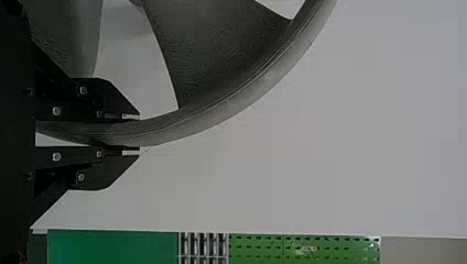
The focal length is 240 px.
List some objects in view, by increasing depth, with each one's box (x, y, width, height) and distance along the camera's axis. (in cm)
1. metal grate: [177, 232, 52, 32], 103.7 cm
2. metal grate: [229, 234, 151, 30], 120.1 cm

